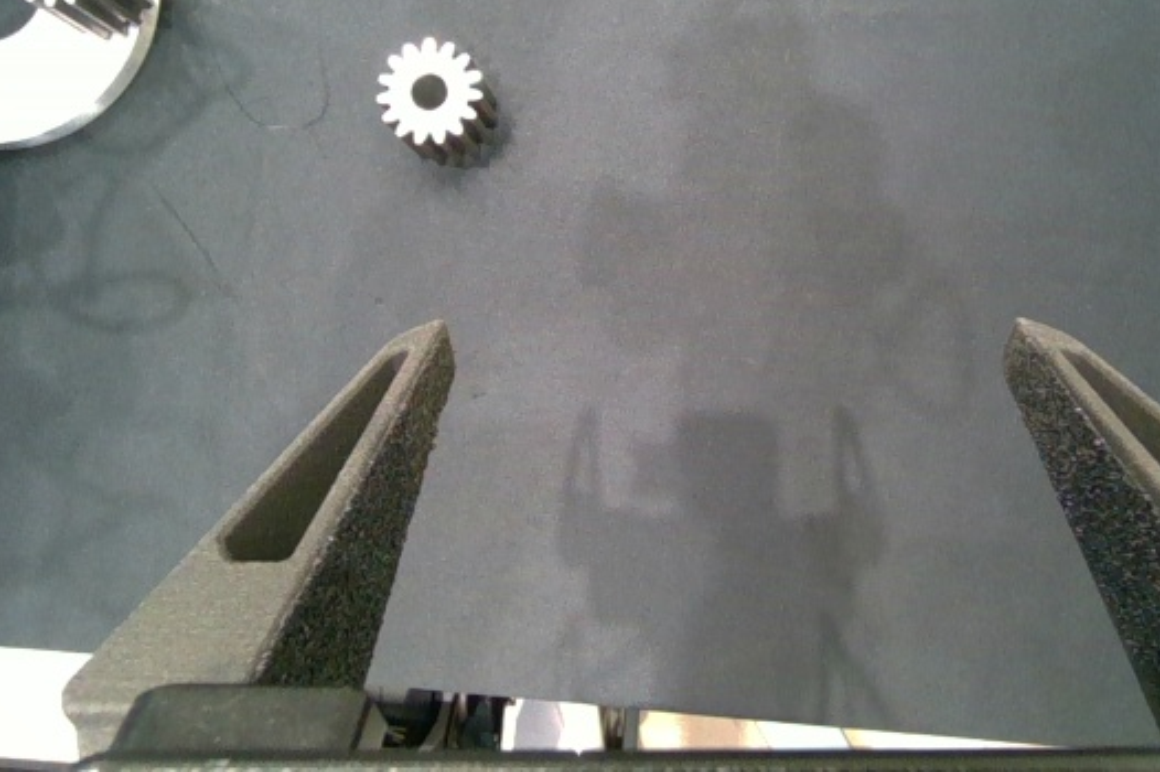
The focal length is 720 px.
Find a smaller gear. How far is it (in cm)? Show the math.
Location: (439, 106)
Opposite edges: (406, 140), (471, 59)
Size in pixels = √((471 - 406)² + (140 - 59)²) = 104 px
Physical size ≈ 4.1 cm
Distance = focal length · physical size / size in pixels = 720 · 4.1 / 104 = 28.4 cm
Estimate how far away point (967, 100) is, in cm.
29.9
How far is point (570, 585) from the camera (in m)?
0.30
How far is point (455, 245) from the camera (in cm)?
30.3
